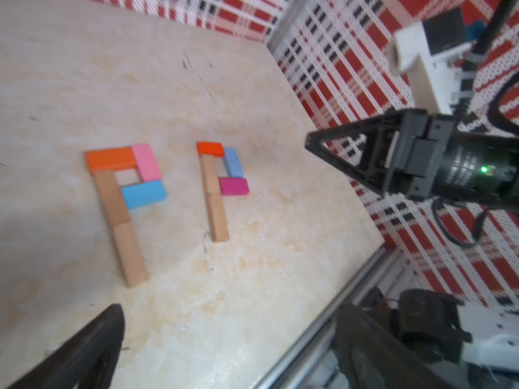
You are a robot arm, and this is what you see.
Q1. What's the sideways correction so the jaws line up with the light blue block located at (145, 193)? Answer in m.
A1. 0.120 m left.

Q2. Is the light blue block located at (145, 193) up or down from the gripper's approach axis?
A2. Move down.

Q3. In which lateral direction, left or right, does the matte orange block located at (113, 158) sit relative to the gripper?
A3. Left, judging by the image.

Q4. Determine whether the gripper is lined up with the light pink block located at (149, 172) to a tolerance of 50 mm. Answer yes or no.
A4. no

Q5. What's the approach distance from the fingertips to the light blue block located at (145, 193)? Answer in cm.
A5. 21.6 cm forward.

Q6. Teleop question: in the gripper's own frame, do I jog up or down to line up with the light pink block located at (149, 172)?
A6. You'd move down.

